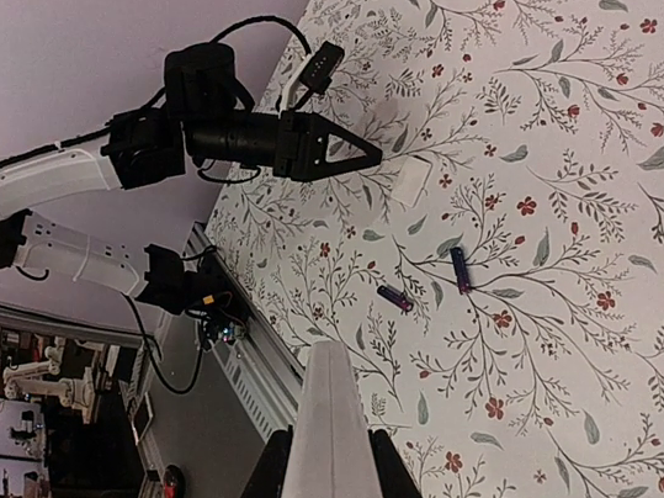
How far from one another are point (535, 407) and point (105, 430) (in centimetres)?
414.3

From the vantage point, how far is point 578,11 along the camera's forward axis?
1.001ft

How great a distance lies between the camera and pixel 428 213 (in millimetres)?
406

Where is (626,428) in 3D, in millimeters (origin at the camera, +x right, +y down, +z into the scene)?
(207, 128, 228)

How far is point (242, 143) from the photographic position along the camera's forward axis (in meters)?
0.403

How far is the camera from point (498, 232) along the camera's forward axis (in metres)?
0.344

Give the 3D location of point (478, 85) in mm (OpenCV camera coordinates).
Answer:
(149, -163, 385)

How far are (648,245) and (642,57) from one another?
0.521 ft

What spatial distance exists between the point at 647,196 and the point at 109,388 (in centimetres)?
148.8

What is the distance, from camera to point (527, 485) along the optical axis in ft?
0.887

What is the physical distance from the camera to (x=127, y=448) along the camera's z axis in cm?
308.3

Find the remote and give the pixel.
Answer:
(329,432)

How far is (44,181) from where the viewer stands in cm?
37.4

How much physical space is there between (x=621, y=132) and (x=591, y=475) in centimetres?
26.1

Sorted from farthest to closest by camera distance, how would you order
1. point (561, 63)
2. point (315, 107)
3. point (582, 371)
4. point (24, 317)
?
point (24, 317) → point (315, 107) → point (561, 63) → point (582, 371)

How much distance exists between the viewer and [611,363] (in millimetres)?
249

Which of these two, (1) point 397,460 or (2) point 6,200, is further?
(2) point 6,200

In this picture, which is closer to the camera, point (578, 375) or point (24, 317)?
point (578, 375)
